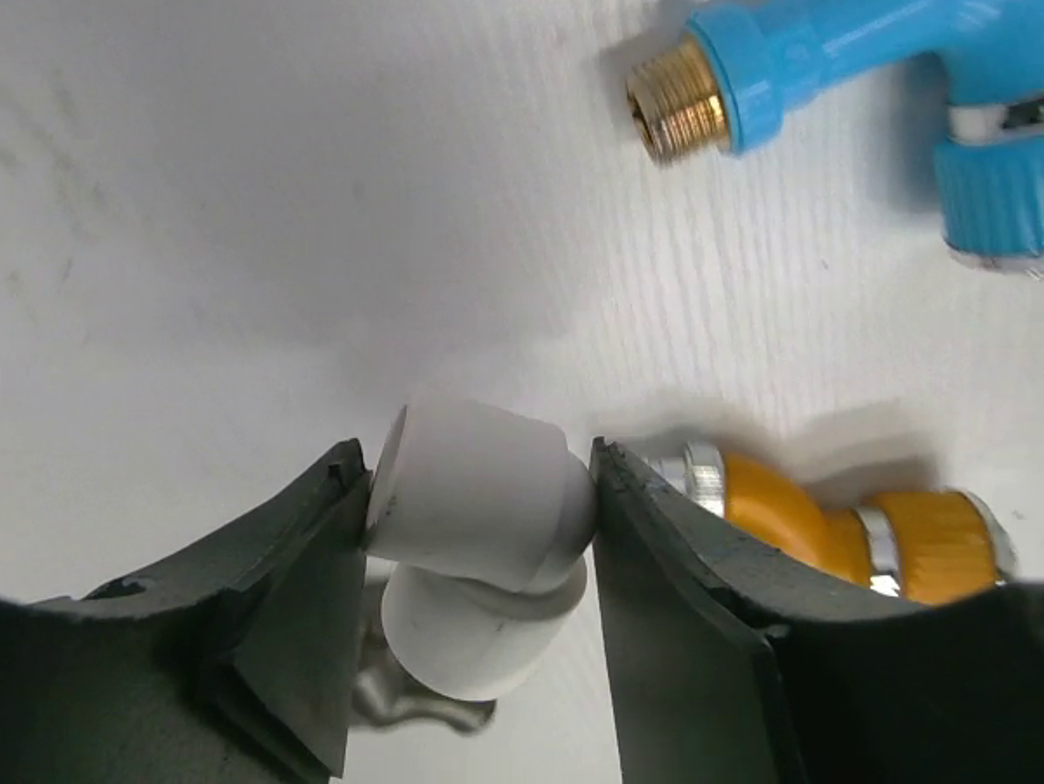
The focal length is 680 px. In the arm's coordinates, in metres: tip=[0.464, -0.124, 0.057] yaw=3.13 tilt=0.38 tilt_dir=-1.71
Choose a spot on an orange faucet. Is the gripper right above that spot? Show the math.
Orange faucet: pixel (879, 538)
Going straight down, the gripper lands at: (484, 455)
Gap right in the picture ~ 0.107 m
Gap up in the picture ~ -0.042 m
Picture right, in the arm's axes = (cos(yaw), sin(yaw)) = (cos(3.13), sin(3.13)) = (-1.000, 0.012)
Picture up, in the arm's axes = (-sin(yaw), cos(yaw)) = (-0.012, -1.000)
Move = gap right * picture right + gap up * picture up = 0.107 * (-1.000, 0.012) + (-0.042) * (-0.012, -1.000) = (-0.106, 0.043) m
Target = tip + move = (0.464, -0.124) + (-0.106, 0.043) = (0.358, -0.081) m
Distance to move = sqrt((-0.106)**2 + 0.043**2) = 0.114 m
Lined up (within 0.02 m)? 0.114 >= 0.02, so no
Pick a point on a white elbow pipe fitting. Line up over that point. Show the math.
White elbow pipe fitting: pixel (480, 506)
Going straight down, the gripper lands at: (484, 455)
Gap right in the picture ~ -0.002 m
Gap up in the picture ~ 0.013 m (as if seen from straight overhead; perspective puts the point's pixel below the landing spot)
Picture right, in the arm's axes = (cos(yaw), sin(yaw)) = (cos(3.13), sin(3.13)) = (-1.000, 0.012)
Picture up, in the arm's axes = (-sin(yaw), cos(yaw)) = (-0.012, -1.000)
Move = gap right * picture right + gap up * picture up = -0.002 * (-1.000, 0.012) + 0.013 * (-0.012, -1.000) = (0.002, -0.013) m
Target = tip + move = (0.464, -0.124) + (0.002, -0.013) = (0.466, -0.137) m
Distance to move = sqrt(0.002**2 + (-0.013)**2) = 0.013 m
Lined up before moving (within 0.02 m)? 0.013 < 0.02, so yes
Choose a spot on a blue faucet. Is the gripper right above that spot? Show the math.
Blue faucet: pixel (853, 37)
Going straight down, the gripper lands at: (484, 455)
Gap right in the picture ~ 0.067 m
Gap up in the picture ~ 0.081 m
Picture right, in the arm's axes = (cos(yaw), sin(yaw)) = (cos(3.13), sin(3.13)) = (-1.000, 0.012)
Picture up, in the arm's axes = (-sin(yaw), cos(yaw)) = (-0.012, -1.000)
Move = gap right * picture right + gap up * picture up = 0.067 * (-1.000, 0.012) + 0.081 * (-0.012, -1.000) = (-0.068, -0.080) m
Target = tip + move = (0.464, -0.124) + (-0.068, -0.080) = (0.396, -0.204) m
Distance to move = sqrt((-0.068)**2 + (-0.080)**2) = 0.105 m
Lined up (within 0.02 m)? 0.105 >= 0.02, so no
